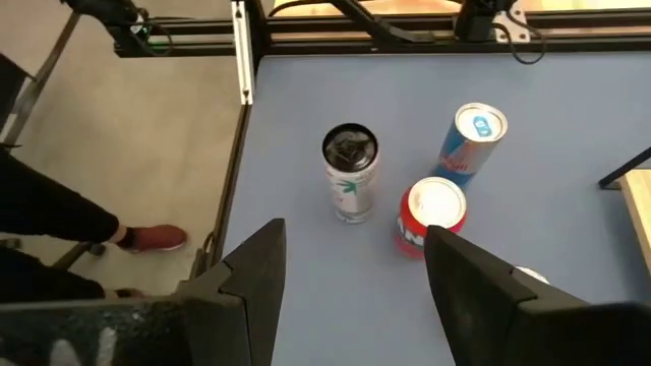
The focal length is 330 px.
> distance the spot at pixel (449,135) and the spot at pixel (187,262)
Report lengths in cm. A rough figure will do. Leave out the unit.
125
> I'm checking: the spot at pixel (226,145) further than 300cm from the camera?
No
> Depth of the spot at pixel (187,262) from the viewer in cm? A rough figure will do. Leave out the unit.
133
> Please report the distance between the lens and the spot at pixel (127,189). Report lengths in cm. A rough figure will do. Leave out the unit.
150
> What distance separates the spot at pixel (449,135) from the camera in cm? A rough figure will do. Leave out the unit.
37
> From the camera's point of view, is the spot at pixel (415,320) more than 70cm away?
No
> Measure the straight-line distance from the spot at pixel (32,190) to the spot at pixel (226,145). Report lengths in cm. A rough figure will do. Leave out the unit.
82
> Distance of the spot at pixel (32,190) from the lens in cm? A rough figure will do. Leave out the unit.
80
